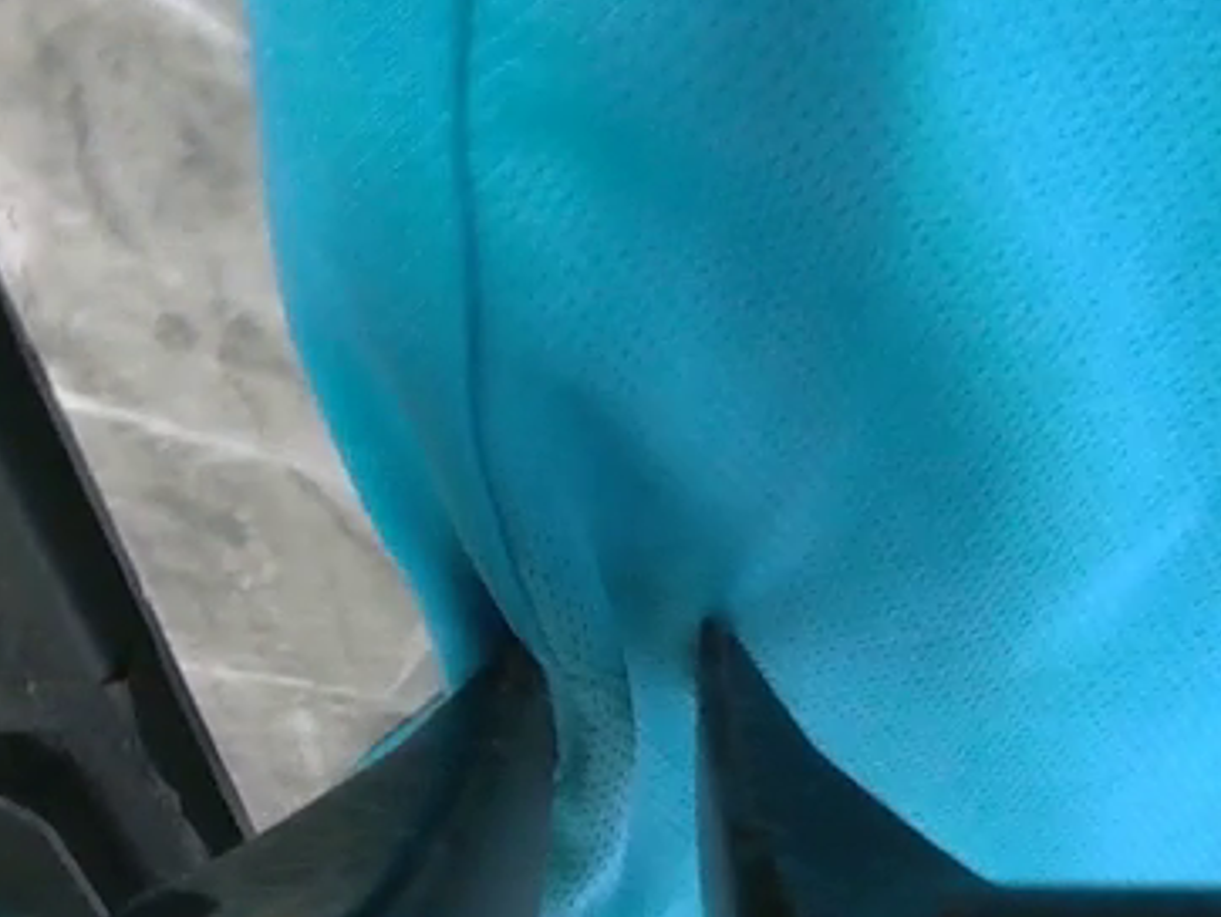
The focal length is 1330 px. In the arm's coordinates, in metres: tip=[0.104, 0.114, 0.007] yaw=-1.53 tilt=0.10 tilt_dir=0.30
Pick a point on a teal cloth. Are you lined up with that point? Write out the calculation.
Teal cloth: at (1033, 200)
Going straight down, the gripper lands at: (620, 659)
Offset right in the image ≈ 0.034 m
Offset up in the image ≈ 0.060 m
Image right, in the arm's axes = (cos(yaw), sin(yaw)) = (cos(-1.53), sin(-1.53)) = (0.041, -0.999)
Image up, in the arm's axes = (-sin(yaw), cos(yaw)) = (0.999, 0.041)
Move = offset right × image right + offset up × image up = 0.034 × (0.041, -0.999) + 0.060 × (0.999, 0.041) = (0.061, -0.032) m
Target = tip + move = (0.104, 0.114) + (0.061, -0.032) = (0.165, 0.082) m
Distance to move = √(0.061² + (-0.032)²) = 0.069 m
Lined up (within 0.02 m)? 0.069 ≥ 0.02, so no
